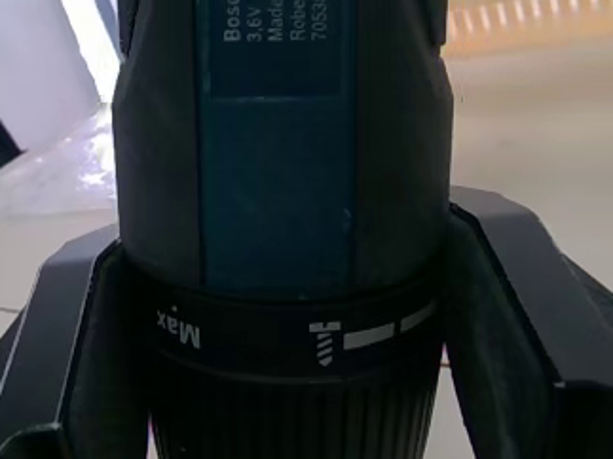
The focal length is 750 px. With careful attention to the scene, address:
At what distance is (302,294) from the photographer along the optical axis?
0.074 meters

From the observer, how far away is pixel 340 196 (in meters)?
0.072

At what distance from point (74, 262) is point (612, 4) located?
34.1cm

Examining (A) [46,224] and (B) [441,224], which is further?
(A) [46,224]

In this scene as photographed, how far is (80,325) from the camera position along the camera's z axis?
2.74 inches

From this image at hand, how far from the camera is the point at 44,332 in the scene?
0.069 meters

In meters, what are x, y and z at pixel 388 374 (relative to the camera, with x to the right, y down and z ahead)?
(0.008, 0.015, 0.081)

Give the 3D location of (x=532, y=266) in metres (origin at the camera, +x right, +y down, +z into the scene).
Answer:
(0.021, 0.003, 0.074)

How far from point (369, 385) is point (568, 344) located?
2.2cm

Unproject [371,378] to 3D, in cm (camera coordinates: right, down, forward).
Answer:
(0.6, 1.6, 8.0)

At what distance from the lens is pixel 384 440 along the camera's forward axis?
0.086 metres

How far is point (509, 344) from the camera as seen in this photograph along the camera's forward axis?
69mm

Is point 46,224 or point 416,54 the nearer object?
point 416,54

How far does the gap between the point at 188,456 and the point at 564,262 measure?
4.7 centimetres

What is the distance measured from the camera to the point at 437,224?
0.080 m

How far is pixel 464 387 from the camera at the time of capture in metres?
0.084

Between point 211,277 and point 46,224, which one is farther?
point 46,224

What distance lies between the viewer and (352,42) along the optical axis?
6.7 centimetres

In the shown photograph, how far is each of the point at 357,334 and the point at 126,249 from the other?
2.7 centimetres

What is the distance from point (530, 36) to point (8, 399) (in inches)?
14.80
